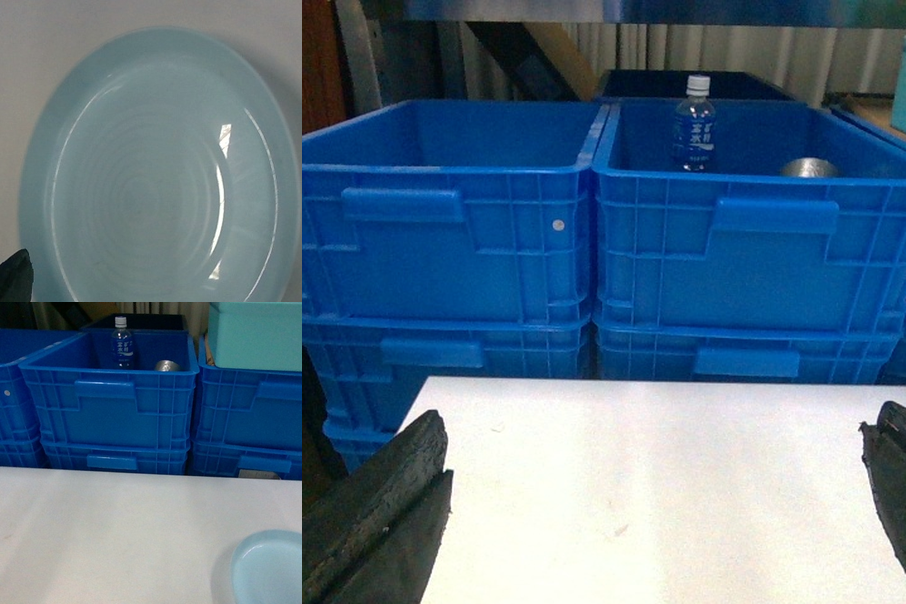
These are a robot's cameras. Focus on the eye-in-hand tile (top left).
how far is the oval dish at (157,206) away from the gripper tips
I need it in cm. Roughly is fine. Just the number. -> 10
